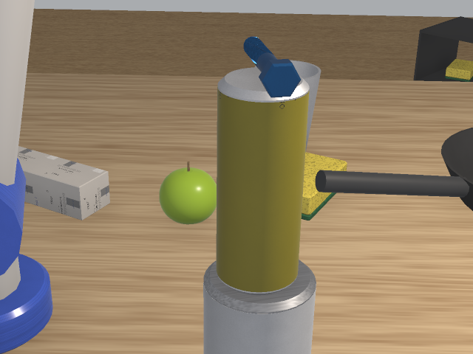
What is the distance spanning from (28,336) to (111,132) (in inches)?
17.76

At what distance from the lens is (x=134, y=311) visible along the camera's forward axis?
62.9cm

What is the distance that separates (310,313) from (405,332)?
165mm

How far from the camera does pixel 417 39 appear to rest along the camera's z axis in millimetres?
4747

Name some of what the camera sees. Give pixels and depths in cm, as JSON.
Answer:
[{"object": "bolt", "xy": [272, 69], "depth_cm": 38.8}]

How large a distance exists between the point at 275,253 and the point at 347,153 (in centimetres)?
51.8

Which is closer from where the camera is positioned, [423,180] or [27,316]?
[27,316]

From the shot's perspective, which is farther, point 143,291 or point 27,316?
point 143,291

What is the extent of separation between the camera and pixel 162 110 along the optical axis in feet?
3.520

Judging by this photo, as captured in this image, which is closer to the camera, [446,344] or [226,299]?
[226,299]

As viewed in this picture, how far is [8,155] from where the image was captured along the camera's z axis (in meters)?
0.541

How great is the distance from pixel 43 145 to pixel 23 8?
1.537 ft

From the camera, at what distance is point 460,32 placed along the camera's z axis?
6.592ft

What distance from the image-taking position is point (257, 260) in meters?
0.447

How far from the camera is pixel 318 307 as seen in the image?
0.640 metres

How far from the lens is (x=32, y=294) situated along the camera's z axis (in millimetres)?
589

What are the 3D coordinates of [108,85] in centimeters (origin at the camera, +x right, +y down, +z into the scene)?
(-20.4, -14.6, 117.5)

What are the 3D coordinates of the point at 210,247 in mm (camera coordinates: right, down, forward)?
(-26, 69, 728)
